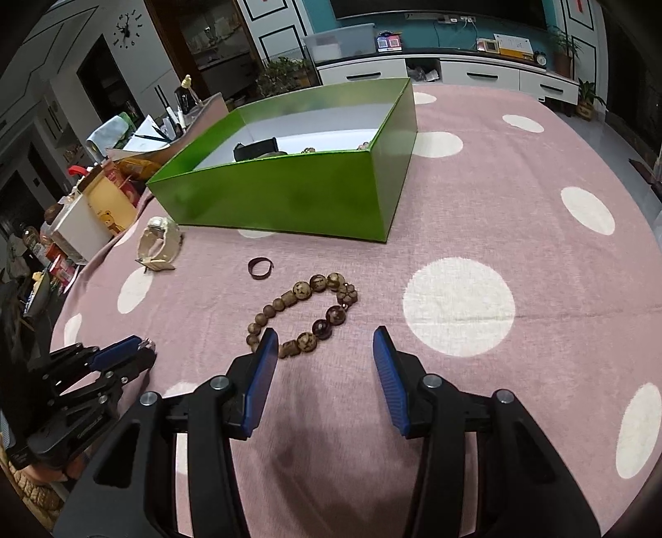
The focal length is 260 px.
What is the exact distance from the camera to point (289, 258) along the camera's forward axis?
0.200m

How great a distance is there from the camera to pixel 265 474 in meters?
0.105

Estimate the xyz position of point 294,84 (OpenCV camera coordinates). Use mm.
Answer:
(-256, -1432, 1590)

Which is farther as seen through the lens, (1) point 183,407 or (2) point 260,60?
(2) point 260,60

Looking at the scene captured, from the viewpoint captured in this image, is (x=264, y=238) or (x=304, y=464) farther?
(x=264, y=238)

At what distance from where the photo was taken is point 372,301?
0.158 meters

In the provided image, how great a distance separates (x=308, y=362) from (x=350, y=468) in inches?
2.68

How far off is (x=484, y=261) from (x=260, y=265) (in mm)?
170

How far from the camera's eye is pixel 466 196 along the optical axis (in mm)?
190

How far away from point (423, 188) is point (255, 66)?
13.798 feet

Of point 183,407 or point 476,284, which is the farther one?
point 476,284

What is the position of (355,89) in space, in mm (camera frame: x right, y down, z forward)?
(36, -227, 263)

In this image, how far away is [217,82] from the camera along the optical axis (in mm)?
2328

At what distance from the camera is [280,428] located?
0.401 feet

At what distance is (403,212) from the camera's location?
197 millimetres

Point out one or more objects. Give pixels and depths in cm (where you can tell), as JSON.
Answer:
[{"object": "open green cardboard box", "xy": [285, 198], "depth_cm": 18.0}, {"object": "brown wooden bead bracelet", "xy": [304, 315]}]

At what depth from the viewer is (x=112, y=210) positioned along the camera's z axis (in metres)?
0.331

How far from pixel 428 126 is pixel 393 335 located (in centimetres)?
28.8
